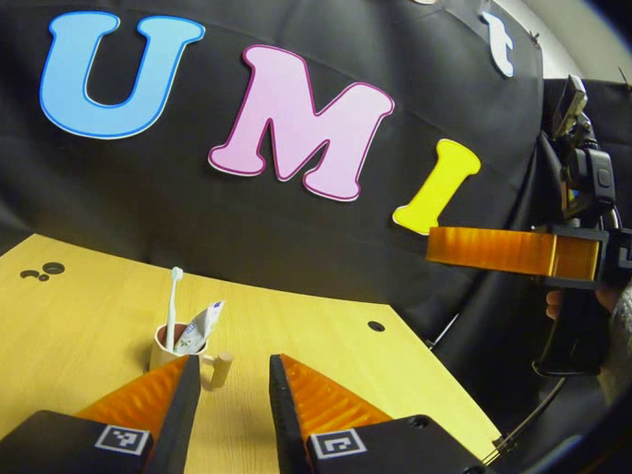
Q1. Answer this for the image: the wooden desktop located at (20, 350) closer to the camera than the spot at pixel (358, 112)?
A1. Yes.

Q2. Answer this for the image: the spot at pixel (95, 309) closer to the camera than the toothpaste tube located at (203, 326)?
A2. No.

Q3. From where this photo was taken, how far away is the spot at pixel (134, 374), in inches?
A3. Approx. 13.6 in.

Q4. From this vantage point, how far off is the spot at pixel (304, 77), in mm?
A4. Approx. 525 mm.

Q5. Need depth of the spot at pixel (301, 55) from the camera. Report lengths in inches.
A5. Approx. 19.8 in.

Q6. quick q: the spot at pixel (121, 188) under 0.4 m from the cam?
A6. No.

